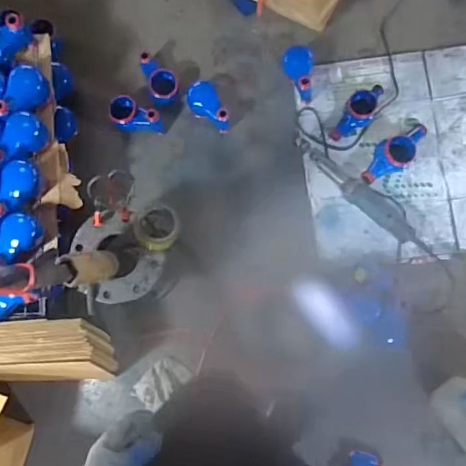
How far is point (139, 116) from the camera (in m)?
1.209
